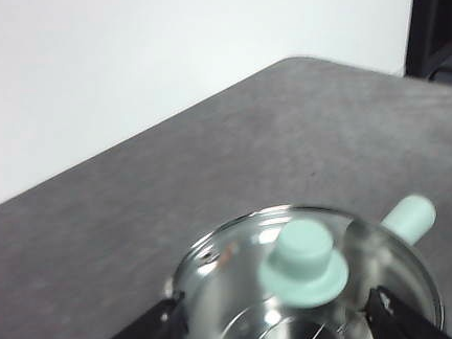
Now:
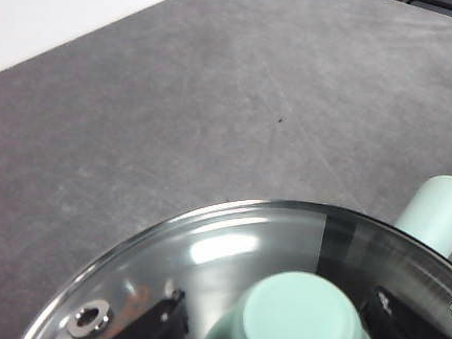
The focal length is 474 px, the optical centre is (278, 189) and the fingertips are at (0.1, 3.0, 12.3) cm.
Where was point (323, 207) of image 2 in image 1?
[330, 211]
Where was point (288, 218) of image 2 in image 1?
[309, 217]
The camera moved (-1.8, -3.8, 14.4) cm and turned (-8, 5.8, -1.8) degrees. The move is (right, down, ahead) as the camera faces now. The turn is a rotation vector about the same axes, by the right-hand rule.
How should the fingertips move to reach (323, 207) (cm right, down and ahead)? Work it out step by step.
In image 1: (330, 211)
Lens distortion: small
Corrected for the turn = (330, 211) rotated by (8, -5.8, 1.8) degrees = (282, 146)
Shift in y = 146 - 207 = -61 px
Pixels from centre = 146 - 189 = -43 px
Depth = (focal length × move down - pixels from centre × move ahead) / shift = (474 × (-3.8) - (-43) × 14.4) / (-61) = (-1801.2 - (-619.2)) / (-61) = -1182 / (-61) = 19.4 cm
Right of the camera = (x - centre x) × depth / focal length = (323 - 278) × 19.4 / 474 = 1.8 cm
Down from the camera = (y - centre y) × depth / focal length = (207 - 189) × 19.4 / 474 = 0.7 cm
From the fingertips = (right, down, depth) - fingertips = (1.8, 0.7, 19.4) - (0.1, 3.0, 12.3) = (1.7, -2.3, 7.1) cm
Is that point where the fingertips would close? no
